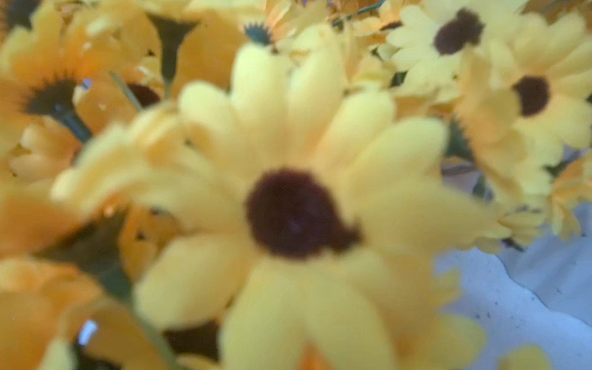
> How far off is pixel (502, 7) from whoever took this picture?
(A) 8 inches
(B) 4 inches
B
> How far are pixel (502, 7) and pixel (575, 286) from each other?
(A) 3 inches
(B) 14 inches
(C) 7 inches
C
> Which is nearest the camera out of pixel (564, 273) and pixel (575, 50)?
(A) pixel (575, 50)
(B) pixel (564, 273)
A
> Could you estimate how far pixel (571, 66) is from the camera?
(A) 4 inches
(B) 3 inches
A
> Does pixel (575, 286) sit beyond the 17 inches mark from the camera?
(A) No
(B) Yes
A
> How far is pixel (575, 50) from pixel (564, 273)?
(A) 19 inches
(B) 11 inches
(C) 4 inches
(D) 6 inches
D
> Give me the depth of pixel (567, 171).
(A) 4 inches
(B) 3 inches
A
